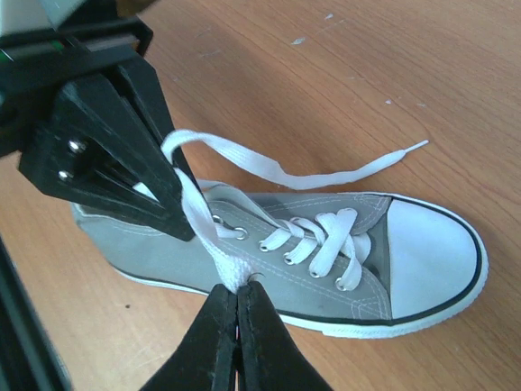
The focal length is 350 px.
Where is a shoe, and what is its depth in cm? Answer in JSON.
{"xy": [357, 265], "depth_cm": 19.5}
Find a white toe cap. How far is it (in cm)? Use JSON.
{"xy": [434, 251], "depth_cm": 19.9}
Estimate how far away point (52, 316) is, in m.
0.28
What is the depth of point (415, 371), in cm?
21.5
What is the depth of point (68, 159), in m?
0.15
